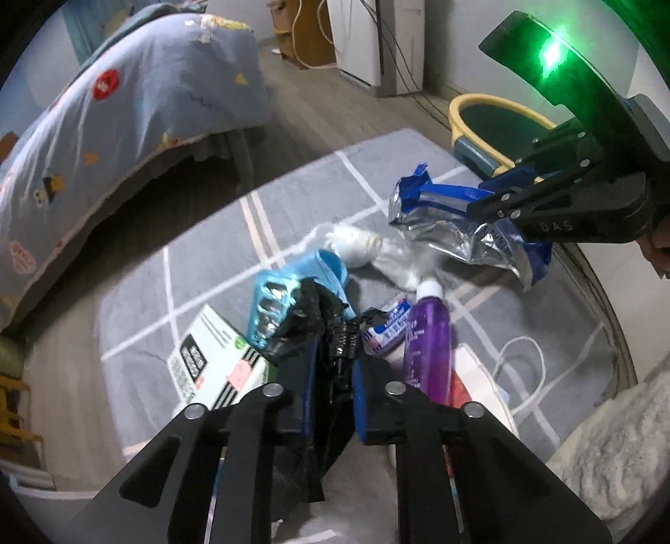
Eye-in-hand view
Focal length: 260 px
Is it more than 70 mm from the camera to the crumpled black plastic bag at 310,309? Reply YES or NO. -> YES
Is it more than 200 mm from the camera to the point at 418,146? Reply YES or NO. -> YES
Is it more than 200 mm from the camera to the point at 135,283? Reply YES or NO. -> YES
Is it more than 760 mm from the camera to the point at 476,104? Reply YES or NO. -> NO
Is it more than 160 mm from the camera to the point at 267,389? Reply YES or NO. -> NO
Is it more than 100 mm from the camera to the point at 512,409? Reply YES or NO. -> YES
